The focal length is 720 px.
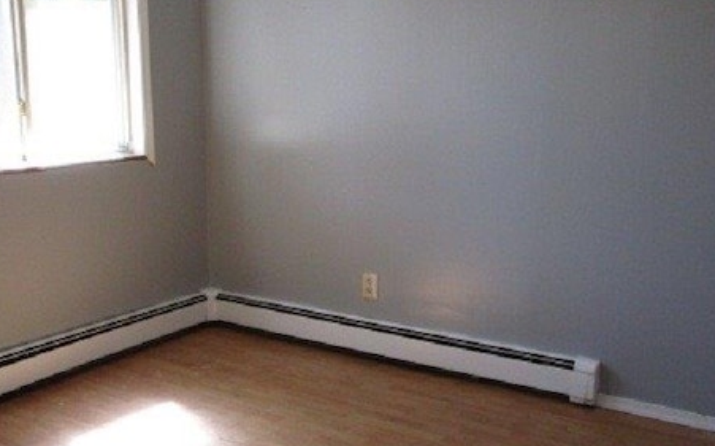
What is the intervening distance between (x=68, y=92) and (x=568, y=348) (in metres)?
2.48

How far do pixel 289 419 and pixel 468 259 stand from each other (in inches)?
41.1

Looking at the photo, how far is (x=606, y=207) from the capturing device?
289 centimetres

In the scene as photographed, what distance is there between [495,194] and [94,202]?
183 centimetres

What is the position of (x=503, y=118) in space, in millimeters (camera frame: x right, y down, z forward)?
(617, -443, 3033)

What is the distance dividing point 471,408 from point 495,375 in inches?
10.6

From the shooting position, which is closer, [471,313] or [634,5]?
[634,5]

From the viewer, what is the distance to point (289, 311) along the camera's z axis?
146 inches

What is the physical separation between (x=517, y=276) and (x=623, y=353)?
52 cm

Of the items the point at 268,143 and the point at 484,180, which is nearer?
the point at 484,180

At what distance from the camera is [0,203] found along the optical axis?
2979mm

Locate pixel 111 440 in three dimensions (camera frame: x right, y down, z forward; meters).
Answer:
(-0.90, 0.80, 2.68)

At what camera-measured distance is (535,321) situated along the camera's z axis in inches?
123

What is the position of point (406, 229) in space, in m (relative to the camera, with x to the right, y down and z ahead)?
(0.23, 0.03, 3.36)

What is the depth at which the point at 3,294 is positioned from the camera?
120 inches

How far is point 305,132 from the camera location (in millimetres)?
3554

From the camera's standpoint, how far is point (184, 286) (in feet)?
12.8

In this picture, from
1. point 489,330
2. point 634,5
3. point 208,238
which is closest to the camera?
point 634,5

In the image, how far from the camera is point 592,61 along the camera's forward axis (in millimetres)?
2821

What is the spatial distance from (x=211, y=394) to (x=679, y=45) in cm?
233

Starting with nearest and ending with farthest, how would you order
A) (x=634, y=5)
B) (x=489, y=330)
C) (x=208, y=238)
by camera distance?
(x=634, y=5), (x=489, y=330), (x=208, y=238)

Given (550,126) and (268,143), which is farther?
(268,143)

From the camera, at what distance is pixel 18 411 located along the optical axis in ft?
9.52
